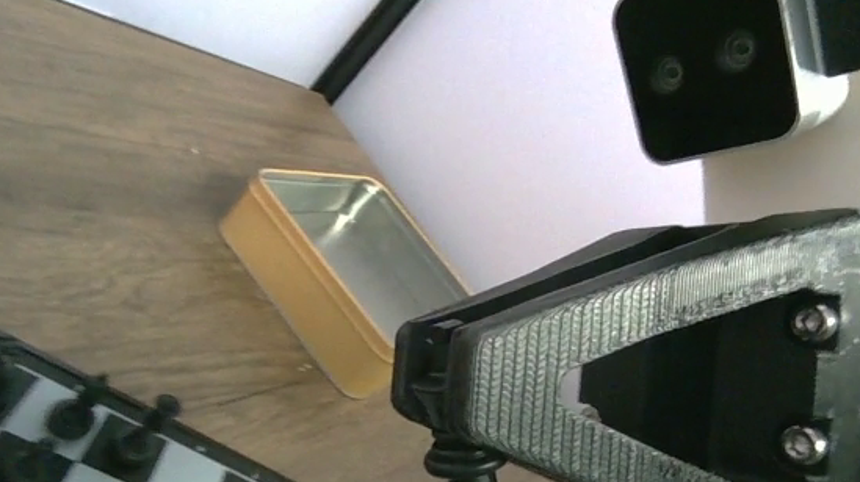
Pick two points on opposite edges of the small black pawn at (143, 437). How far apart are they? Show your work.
Real size ~ 3.9 cm
Endpoints: (118, 460), (179, 406)
Size in pixels = sqrt((179 - 118)**2 + (460 - 406)**2) = 81 px
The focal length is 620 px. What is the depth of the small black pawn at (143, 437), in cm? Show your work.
Distance from the camera = focal length * real size / size in pixels = 620 * 3.9 / 81 = 29.9 cm
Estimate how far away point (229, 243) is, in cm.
47.0
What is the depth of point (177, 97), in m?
0.56
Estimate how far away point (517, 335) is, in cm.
8.5
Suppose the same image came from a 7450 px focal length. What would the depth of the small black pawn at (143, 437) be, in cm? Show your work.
Distance from the camera = focal length * real size / size in pixels = 7450 * 3.9 / 81 = 358.7 cm
